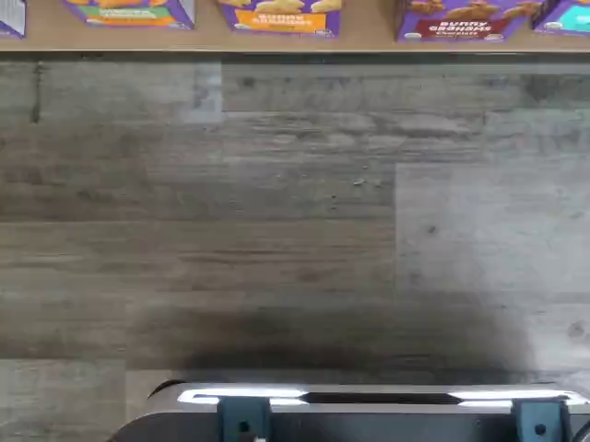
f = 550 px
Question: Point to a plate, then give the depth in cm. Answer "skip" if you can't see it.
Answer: skip

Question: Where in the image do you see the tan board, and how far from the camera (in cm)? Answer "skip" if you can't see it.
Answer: 370,40, 72.4cm

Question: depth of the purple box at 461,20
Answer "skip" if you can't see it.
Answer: The camera is 64.1cm from the purple box at 461,20.

